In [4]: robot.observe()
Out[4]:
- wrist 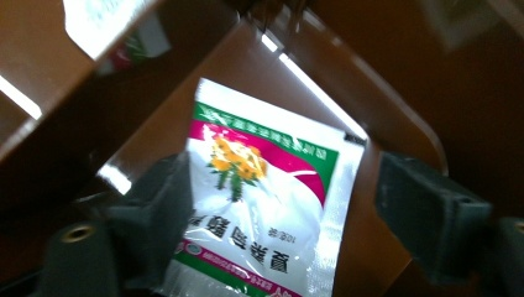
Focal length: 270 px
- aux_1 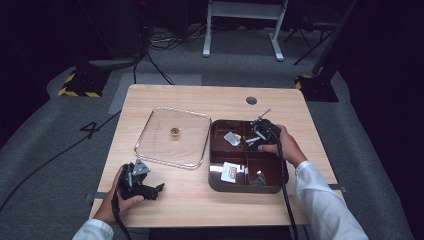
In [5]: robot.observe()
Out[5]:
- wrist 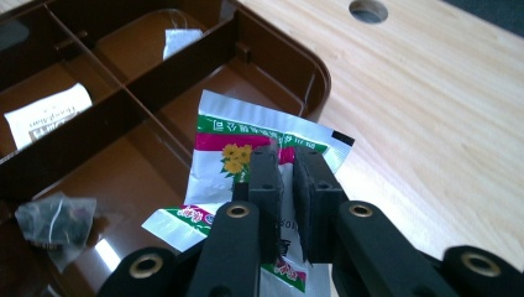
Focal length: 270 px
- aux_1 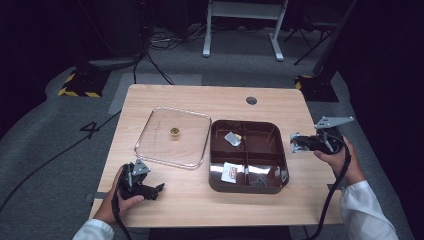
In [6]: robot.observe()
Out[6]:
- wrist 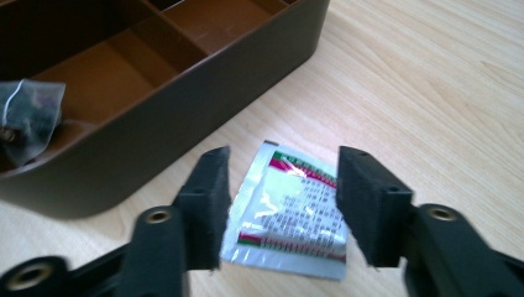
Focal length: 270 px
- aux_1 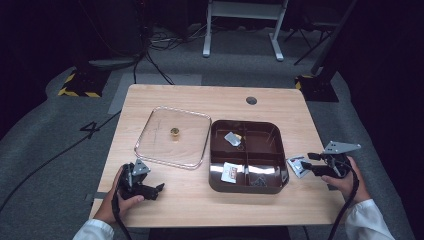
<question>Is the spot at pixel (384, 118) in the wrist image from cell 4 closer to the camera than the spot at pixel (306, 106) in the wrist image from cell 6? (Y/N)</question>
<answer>Y</answer>
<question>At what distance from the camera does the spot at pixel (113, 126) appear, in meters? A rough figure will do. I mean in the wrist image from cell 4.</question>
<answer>0.09</answer>
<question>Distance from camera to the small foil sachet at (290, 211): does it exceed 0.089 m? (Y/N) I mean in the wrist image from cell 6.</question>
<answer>Y</answer>
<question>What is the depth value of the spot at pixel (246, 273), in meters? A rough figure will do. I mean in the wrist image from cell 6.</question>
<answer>0.15</answer>
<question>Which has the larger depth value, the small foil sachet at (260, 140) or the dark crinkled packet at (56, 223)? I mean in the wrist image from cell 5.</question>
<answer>dark crinkled packet</answer>
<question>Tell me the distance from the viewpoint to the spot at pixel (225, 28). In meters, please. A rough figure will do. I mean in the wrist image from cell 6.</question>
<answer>0.23</answer>
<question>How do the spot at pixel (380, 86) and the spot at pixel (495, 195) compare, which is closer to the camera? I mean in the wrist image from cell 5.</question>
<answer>spot at pixel (495, 195)</answer>
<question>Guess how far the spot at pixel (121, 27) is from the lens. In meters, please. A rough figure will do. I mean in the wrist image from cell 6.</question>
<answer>0.22</answer>
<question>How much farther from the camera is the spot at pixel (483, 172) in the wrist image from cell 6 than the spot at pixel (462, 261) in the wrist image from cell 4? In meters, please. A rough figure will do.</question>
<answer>0.12</answer>
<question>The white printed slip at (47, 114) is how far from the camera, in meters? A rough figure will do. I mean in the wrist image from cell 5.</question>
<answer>0.25</answer>
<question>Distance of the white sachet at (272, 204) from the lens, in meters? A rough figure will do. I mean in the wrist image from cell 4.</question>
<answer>0.11</answer>
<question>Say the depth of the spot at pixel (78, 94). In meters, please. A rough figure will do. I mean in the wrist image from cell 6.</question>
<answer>0.19</answer>
